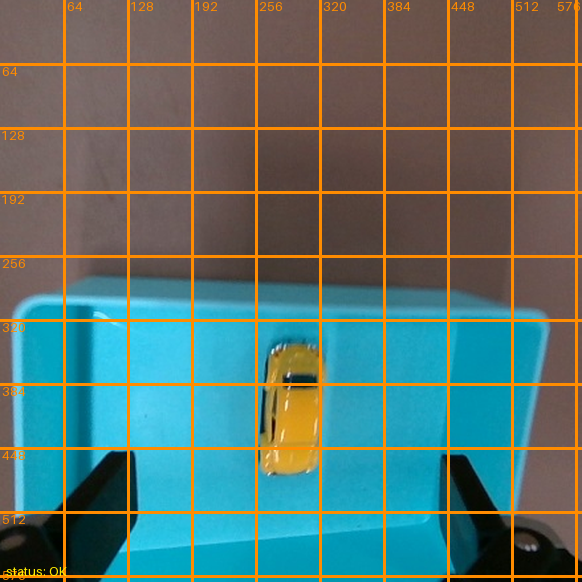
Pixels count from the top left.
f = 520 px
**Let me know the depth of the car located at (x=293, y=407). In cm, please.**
36.9 cm

